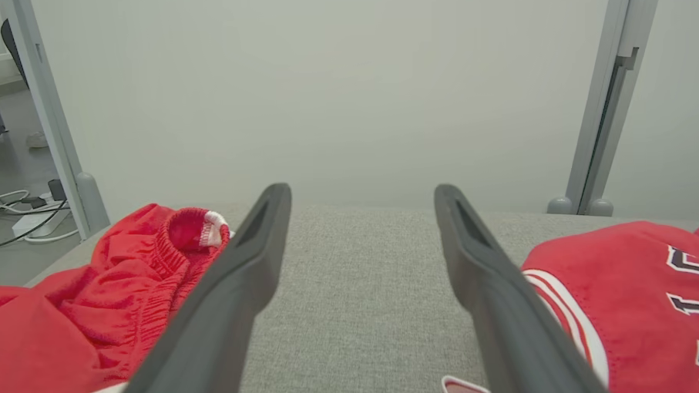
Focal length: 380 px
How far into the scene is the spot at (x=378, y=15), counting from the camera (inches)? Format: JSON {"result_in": 22.6}
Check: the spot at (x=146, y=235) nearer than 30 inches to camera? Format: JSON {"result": true}
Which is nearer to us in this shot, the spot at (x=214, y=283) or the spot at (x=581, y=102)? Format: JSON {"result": "spot at (x=214, y=283)"}
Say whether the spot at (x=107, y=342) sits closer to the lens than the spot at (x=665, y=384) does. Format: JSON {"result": false}
